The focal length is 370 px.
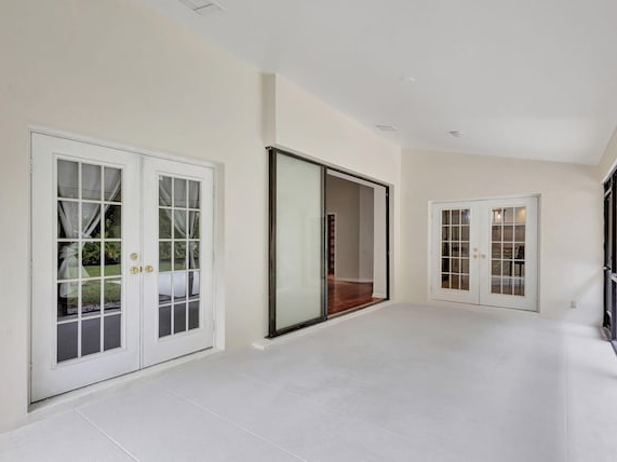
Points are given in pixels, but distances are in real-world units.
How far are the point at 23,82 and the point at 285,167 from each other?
2.75m

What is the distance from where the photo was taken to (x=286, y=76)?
4.32 m

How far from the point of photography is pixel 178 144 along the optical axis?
3.49 m

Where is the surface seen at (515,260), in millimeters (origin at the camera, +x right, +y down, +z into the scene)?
(3431, 491, 6213)

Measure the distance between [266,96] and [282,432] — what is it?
349 centimetres

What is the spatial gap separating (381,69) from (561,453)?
3186mm

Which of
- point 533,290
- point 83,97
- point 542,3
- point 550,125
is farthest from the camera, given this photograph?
point 533,290

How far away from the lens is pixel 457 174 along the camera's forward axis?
664 cm

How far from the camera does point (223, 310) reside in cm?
395

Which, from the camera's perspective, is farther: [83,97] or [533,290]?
[533,290]

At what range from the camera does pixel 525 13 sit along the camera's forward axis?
7.22ft

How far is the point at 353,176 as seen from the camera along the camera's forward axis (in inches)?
246

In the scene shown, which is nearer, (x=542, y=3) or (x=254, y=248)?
(x=542, y=3)

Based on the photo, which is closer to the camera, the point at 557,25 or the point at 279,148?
the point at 557,25

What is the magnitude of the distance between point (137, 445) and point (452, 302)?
585cm

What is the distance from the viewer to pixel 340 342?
437 cm

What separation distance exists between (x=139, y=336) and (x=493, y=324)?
4.66 m

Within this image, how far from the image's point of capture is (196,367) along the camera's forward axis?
3.49 m

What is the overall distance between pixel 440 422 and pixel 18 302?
2.91 metres

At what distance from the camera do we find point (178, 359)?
11.9 ft

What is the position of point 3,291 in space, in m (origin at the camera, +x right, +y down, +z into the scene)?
(-1.97, 0.39, 2.40)

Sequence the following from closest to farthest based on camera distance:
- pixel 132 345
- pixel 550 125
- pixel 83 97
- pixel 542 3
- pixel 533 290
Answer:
pixel 542 3, pixel 83 97, pixel 132 345, pixel 550 125, pixel 533 290

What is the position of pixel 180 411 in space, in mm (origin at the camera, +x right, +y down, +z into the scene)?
(-896, 1272, 2623)
